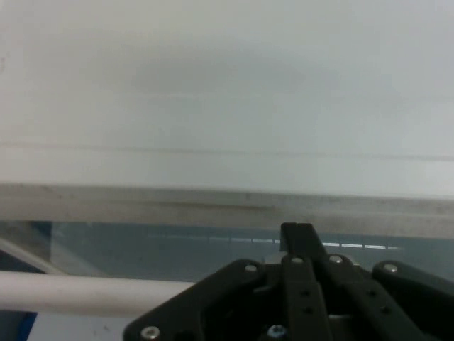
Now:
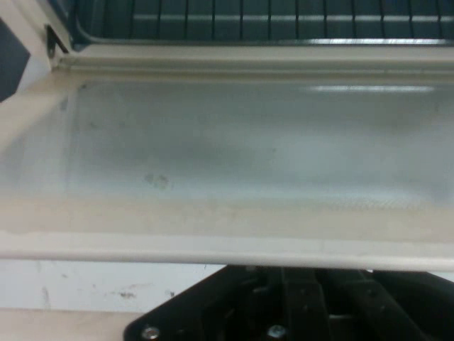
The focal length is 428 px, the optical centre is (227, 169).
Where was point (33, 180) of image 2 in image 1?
out of view
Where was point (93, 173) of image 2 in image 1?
out of view
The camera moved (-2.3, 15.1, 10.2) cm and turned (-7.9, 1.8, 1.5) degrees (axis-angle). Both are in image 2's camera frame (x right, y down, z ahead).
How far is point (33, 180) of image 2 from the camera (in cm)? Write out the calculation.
Same point in image 1: out of view, so can't triangulate
Depth by eye ≈ 36.9 cm
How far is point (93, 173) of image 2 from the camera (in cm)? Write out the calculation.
Same point in image 1: out of view, so can't triangulate
Depth by eye ≈ 36.8 cm
